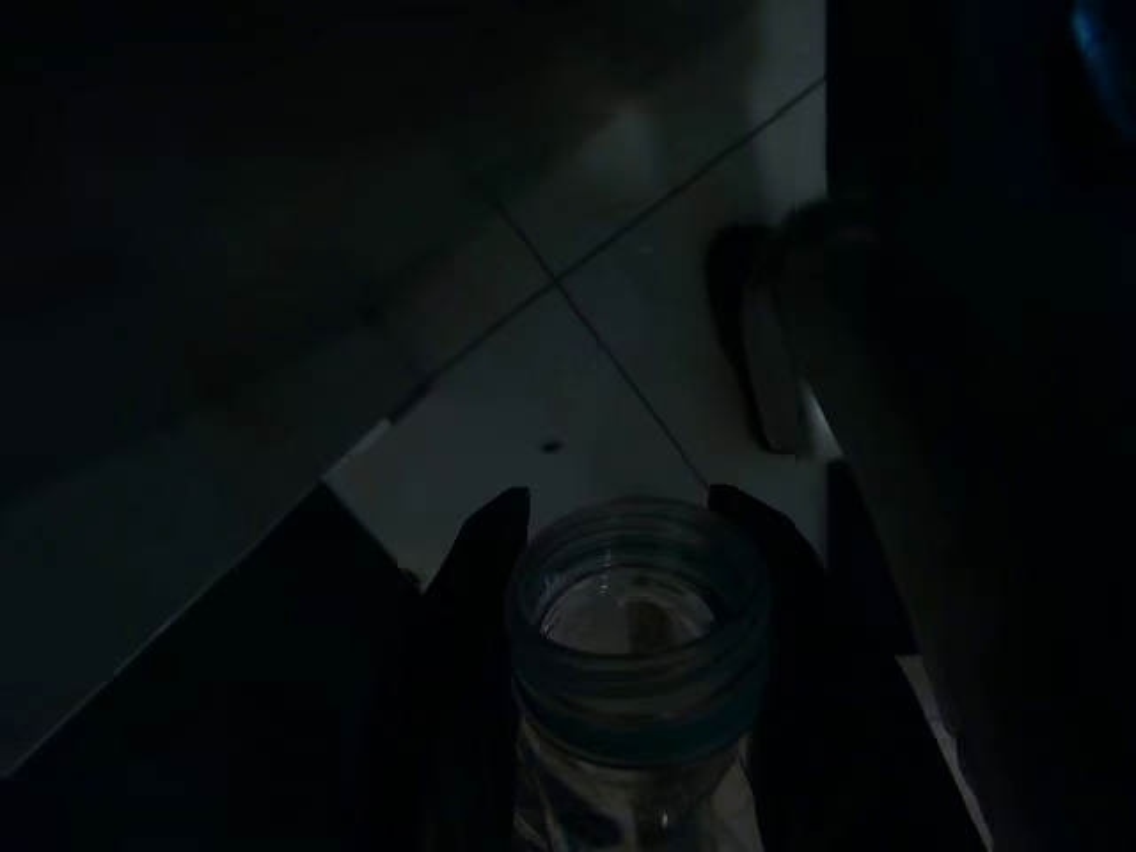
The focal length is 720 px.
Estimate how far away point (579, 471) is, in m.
0.68
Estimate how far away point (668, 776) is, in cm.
7.5
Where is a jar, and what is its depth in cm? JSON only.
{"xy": [636, 602], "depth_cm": 8.9}
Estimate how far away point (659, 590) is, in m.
0.09
